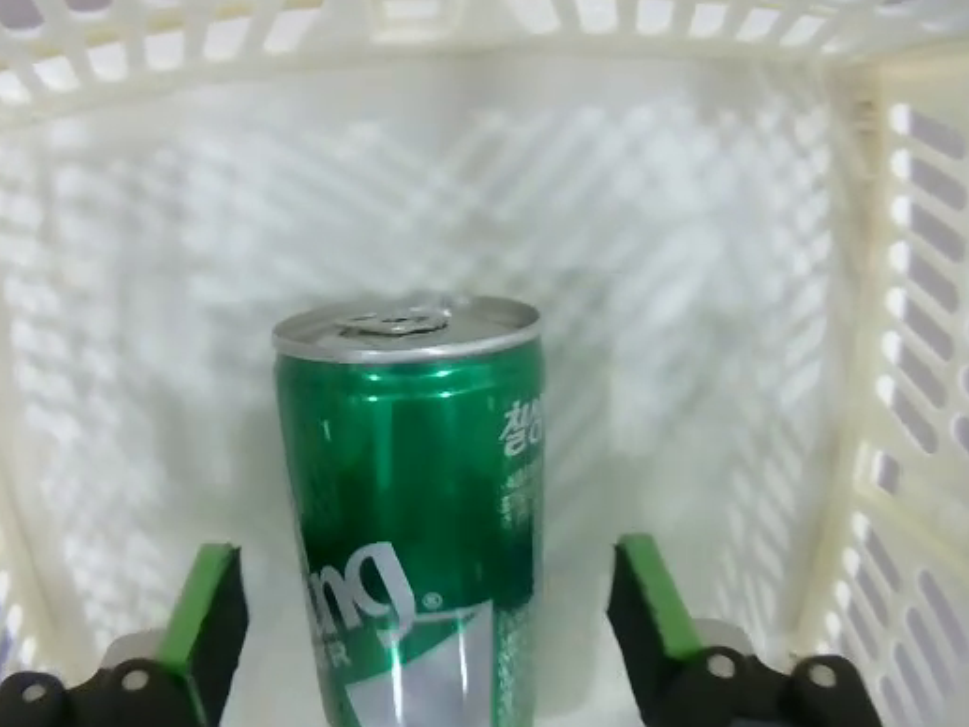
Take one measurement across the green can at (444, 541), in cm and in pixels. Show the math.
True span ≈ 4.3 cm
Opposite edges: (300, 541), (540, 541)
Apparent span = 540 - 300 = 240 px
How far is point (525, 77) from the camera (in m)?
0.137
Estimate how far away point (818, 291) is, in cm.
15.1
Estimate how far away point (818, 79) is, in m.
0.134
